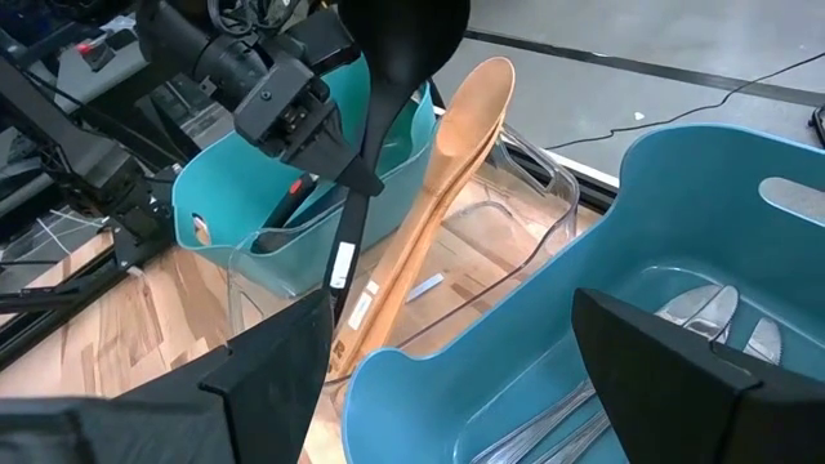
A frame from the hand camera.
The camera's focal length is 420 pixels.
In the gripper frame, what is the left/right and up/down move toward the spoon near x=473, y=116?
1.3 inches to the right, then 1.0 inches up
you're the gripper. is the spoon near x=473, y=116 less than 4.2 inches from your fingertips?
nope
